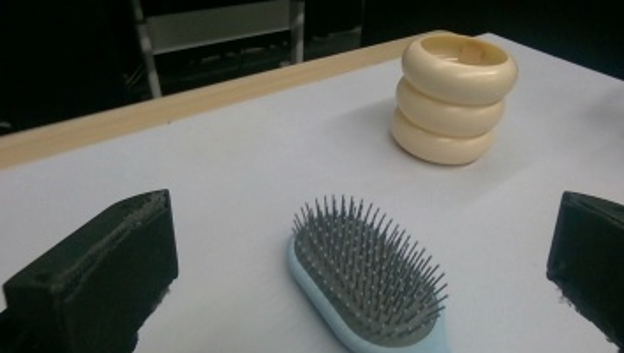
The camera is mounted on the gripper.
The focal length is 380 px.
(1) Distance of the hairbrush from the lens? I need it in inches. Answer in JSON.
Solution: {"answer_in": 9.3}
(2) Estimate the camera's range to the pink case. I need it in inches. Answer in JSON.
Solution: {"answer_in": null}
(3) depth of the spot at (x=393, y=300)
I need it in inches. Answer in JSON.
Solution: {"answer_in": 8.8}
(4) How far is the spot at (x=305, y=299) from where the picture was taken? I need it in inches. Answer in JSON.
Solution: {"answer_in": 9.9}
